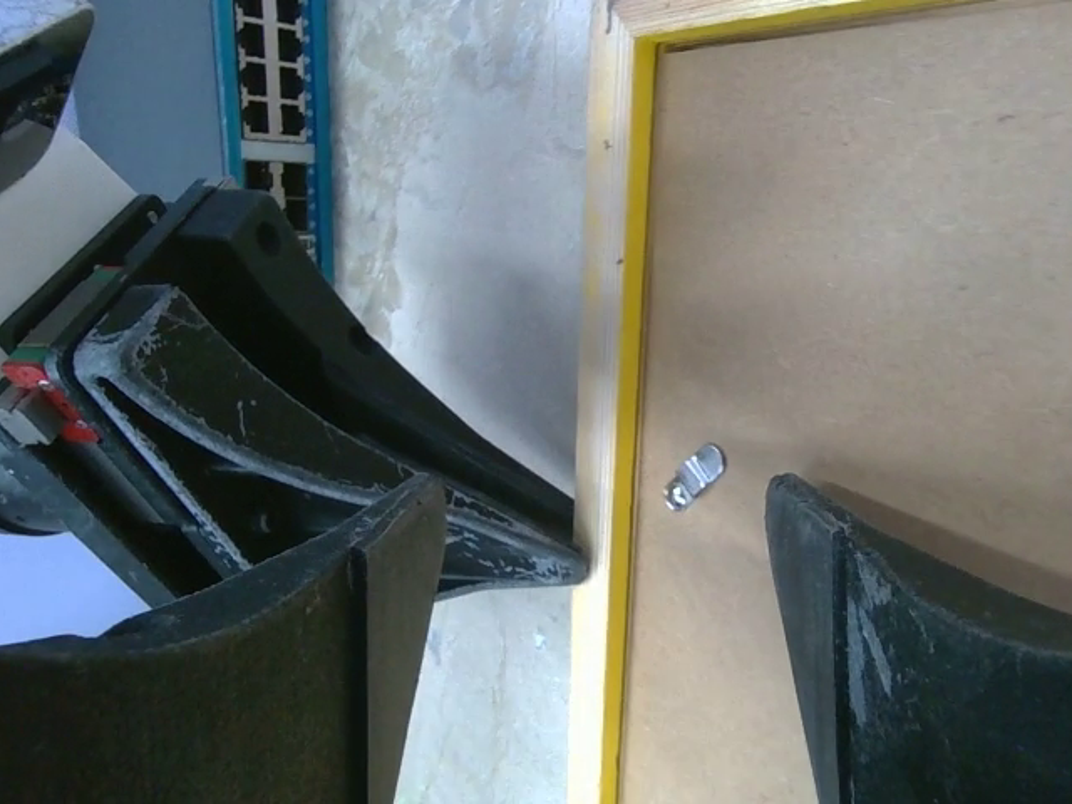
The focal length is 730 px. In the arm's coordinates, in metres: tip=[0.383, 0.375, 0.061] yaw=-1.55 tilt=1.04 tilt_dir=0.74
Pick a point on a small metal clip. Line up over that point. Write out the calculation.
Small metal clip: at (700, 469)
Going straight down, the gripper lands at: (718, 459)
Error right in the image ≈ -0.006 m
Error up in the image ≈ -0.004 m
Image right, in the arm's axes = (cos(yaw), sin(yaw)) = (cos(-1.55), sin(-1.55)) = (0.021, -1.000)
Image up, in the arm's axes = (-sin(yaw), cos(yaw)) = (1.000, 0.021)
Move = error right × image right + error up × image up = -0.006 × (0.021, -1.000) + (-0.004) × (1.000, 0.021) = (-0.004, 0.006) m
Goal = tip + move = (0.383, 0.375) + (-0.004, 0.006) = (0.379, 0.381) m
Length of the move = √((-0.004)² + 0.006²) = 0.007 m
Lined up before the move (within 0.02 m)? 0.007 < 0.02, so yes
